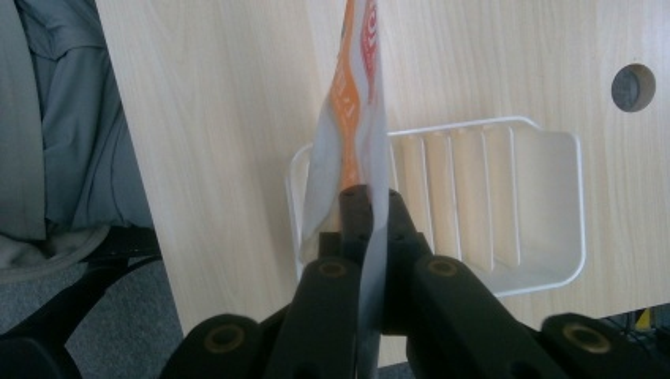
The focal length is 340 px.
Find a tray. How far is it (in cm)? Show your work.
Position in the image: (545, 206)
Opposite edges: (479, 120), (501, 295)
Size in the image = √((501 − 479)² + (295 − 120)²) = 176 px
Physical size ≈ 14.9 cm
Distance = focal length × physical size ÷ size in the image = 340 × 14.9 ÷ 176 = 28.8 cm
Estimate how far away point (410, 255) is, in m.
0.08
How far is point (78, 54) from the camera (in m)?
0.35
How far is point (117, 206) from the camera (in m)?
0.42
